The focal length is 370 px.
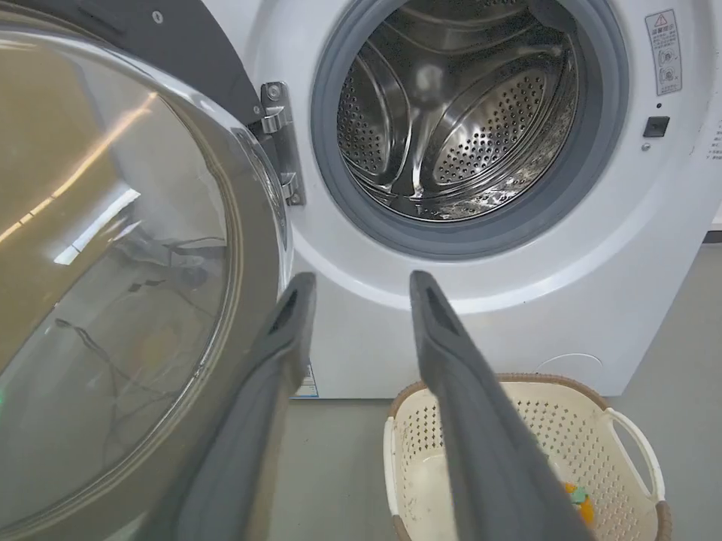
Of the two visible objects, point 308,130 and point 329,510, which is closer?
point 308,130

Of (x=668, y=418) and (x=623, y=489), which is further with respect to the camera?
(x=668, y=418)

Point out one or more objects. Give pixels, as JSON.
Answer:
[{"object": "door", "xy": [58, 262]}]

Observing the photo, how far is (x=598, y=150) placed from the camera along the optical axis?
39.0cm

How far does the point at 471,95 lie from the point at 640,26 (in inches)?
13.97

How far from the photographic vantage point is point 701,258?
928mm

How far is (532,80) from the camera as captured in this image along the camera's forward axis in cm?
57.2

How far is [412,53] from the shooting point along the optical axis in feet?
2.19

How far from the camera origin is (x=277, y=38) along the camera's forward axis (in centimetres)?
35.3

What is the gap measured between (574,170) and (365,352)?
0.38 metres

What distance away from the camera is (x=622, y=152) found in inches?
15.45

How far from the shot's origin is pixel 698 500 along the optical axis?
1.613 ft

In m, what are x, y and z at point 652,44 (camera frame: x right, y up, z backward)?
(0.282, 0.219, -0.329)

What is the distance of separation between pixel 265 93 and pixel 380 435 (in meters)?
0.54

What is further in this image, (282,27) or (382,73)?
(382,73)

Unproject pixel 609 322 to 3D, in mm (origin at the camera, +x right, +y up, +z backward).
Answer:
(355, -76, -512)

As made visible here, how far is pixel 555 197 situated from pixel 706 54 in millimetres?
191

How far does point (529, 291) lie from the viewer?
49.9 centimetres
